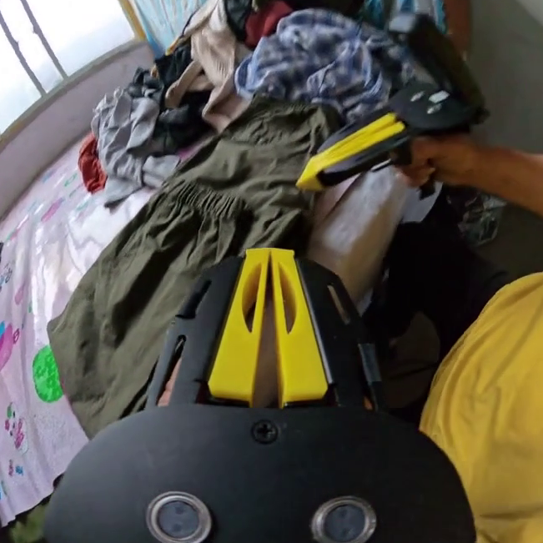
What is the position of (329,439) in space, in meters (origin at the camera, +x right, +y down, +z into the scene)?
(0.015, 0.041, 0.048)

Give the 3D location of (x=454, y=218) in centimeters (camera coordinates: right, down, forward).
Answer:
(98.7, -26.7, 102.6)

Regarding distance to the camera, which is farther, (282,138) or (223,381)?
(282,138)

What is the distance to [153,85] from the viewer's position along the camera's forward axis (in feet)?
2.276

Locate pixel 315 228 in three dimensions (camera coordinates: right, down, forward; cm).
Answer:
(6.2, -6.0, 32.2)

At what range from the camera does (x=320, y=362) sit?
0.236 feet

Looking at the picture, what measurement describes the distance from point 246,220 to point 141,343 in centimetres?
22.1

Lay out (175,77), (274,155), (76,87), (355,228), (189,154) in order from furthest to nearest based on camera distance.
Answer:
(76,87)
(175,77)
(189,154)
(274,155)
(355,228)

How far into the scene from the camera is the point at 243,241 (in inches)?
12.09

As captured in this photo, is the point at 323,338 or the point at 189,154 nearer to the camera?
the point at 323,338

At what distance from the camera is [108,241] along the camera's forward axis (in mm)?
445

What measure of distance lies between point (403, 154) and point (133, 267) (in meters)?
0.373

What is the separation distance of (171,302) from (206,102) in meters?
0.617

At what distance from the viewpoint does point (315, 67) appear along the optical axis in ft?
1.358

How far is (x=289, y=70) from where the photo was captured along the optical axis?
42.1 centimetres

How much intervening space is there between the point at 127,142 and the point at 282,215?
60.3 cm

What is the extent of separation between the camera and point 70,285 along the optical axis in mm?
400

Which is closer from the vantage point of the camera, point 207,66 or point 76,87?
point 207,66

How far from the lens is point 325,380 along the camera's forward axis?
2.64 inches

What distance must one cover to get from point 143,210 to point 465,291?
64.9 cm

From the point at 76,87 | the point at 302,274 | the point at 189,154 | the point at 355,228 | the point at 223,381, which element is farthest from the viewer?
the point at 76,87

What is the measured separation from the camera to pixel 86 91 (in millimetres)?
1213

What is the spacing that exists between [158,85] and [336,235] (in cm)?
95.3
